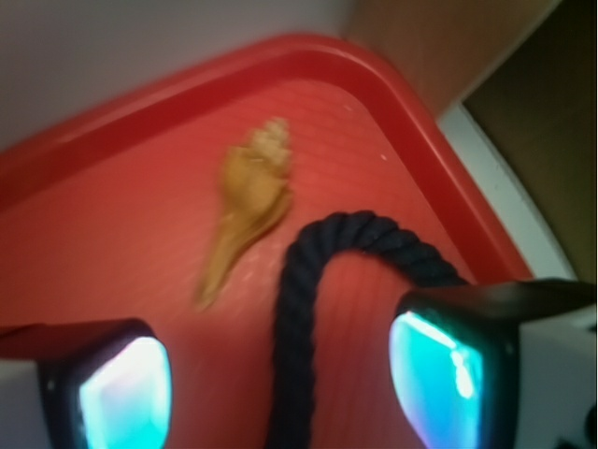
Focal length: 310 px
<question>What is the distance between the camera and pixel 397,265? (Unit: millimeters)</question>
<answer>Roughly 141mm from the viewpoint.</answer>
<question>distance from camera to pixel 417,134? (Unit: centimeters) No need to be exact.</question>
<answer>Around 15cm.</answer>
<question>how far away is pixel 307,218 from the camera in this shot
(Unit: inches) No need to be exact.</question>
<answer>Approximately 6in.</answer>
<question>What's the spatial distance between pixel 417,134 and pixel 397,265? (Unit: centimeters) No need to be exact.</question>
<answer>Roughly 6cm.</answer>
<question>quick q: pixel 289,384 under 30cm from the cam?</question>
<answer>yes</answer>
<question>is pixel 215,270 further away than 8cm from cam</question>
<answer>yes</answer>
